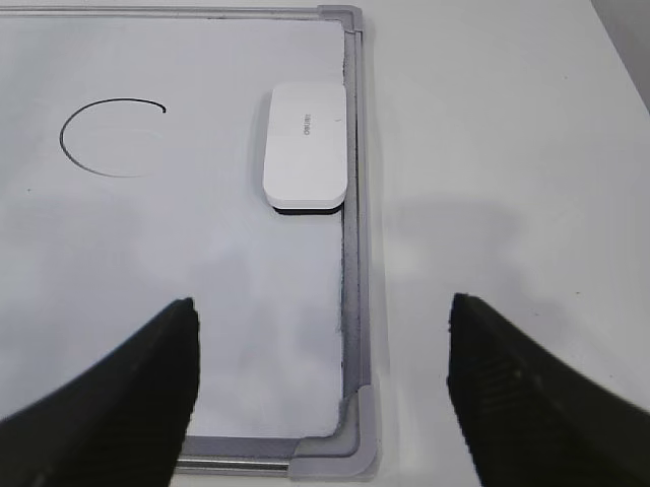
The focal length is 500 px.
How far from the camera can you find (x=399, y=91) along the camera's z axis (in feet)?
1.527

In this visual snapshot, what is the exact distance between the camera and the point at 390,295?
0.343m

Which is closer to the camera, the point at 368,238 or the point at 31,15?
the point at 368,238

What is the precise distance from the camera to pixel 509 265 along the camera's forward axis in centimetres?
35.7

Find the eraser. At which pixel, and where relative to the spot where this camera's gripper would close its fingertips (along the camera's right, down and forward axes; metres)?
(305,146), offset (-0.016, -0.084, 0.253)

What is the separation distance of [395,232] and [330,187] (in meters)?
0.062

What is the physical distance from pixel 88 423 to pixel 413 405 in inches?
10.15

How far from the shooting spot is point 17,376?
0.302m

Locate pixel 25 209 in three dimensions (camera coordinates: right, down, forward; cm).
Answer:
(-22.7, -1.1, 37.8)

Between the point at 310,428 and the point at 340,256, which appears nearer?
the point at 310,428

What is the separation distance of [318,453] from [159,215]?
8.10 inches

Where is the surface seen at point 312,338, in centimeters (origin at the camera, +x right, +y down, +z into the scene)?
(-1.0, 7.2, 31.5)

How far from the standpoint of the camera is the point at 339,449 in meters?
0.270

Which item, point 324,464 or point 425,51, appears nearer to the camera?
point 324,464

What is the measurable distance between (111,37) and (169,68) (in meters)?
0.086

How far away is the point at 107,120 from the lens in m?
0.436

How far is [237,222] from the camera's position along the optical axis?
37.0cm

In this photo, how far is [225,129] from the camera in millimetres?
429
